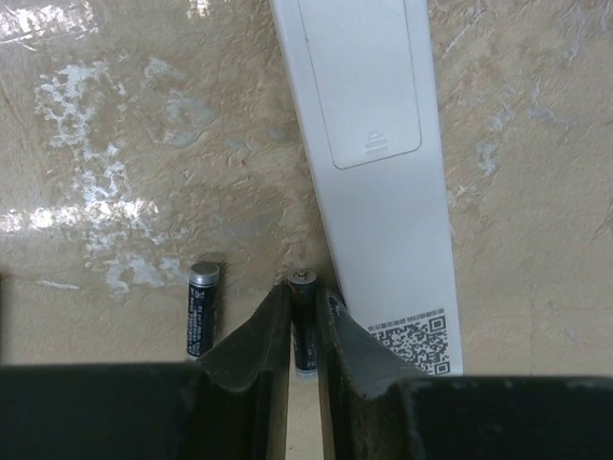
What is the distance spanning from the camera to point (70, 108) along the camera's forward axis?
12.1cm

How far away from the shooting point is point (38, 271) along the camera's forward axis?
0.14 meters

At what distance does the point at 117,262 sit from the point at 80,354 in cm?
4.2

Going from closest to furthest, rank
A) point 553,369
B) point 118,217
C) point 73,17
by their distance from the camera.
point 73,17 < point 118,217 < point 553,369

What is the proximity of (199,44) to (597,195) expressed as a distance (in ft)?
0.46

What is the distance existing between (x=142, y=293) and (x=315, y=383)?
0.248 feet

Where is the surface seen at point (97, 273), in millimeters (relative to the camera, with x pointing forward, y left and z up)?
(141, 70, -15)

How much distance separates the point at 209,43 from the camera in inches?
4.63

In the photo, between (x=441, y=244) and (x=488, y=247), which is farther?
(x=488, y=247)

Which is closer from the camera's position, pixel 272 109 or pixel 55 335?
pixel 272 109

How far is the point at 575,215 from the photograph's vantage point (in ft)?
0.49

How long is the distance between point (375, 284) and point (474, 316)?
0.193 feet

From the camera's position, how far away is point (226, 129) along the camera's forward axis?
0.13 m

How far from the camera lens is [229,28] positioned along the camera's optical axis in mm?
117

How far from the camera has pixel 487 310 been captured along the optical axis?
162 mm

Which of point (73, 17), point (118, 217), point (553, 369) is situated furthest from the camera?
point (553, 369)

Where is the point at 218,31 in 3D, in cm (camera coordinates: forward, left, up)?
(11.7, 2.4, 5.4)

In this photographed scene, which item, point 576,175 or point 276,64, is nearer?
point 276,64

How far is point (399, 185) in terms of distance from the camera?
11.6 cm

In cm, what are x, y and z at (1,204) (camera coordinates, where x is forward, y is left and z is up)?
(12.9, 9.3, 0.8)

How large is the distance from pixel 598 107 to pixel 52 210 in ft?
0.57

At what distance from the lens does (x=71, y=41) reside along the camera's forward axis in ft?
0.38
